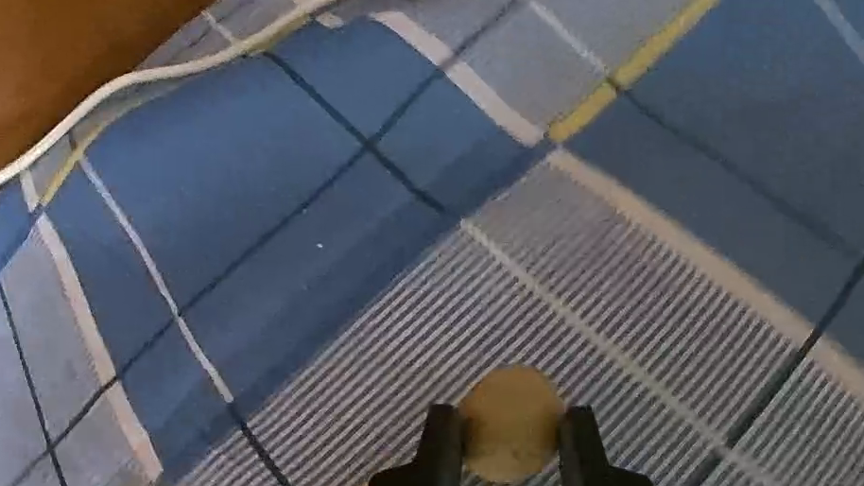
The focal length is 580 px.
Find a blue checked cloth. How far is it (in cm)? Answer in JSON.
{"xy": [724, 124], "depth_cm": 19.4}
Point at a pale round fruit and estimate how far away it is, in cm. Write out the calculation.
Location: (513, 410)
Edges: (506, 367), (519, 479)
Span in the image = √((519 - 506)² + (479 - 367)²) = 113 px
Real span ≈ 2.4 cm
Depth = focal length · real span / span in the image = 580 · 2.4 / 113 = 12.3 cm
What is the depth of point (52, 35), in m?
0.223
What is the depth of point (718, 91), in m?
0.199
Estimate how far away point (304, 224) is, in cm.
19.3
